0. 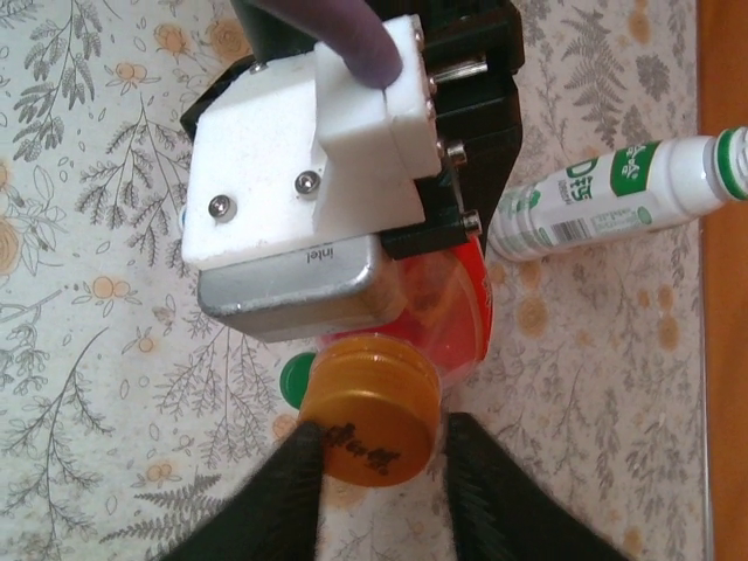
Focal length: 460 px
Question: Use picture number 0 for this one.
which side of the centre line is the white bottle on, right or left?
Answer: right

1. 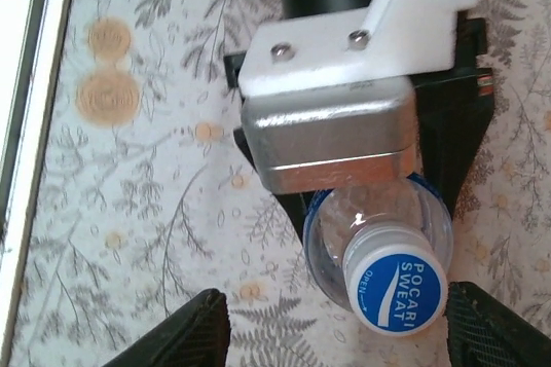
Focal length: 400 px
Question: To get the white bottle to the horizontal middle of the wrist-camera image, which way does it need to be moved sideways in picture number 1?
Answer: left

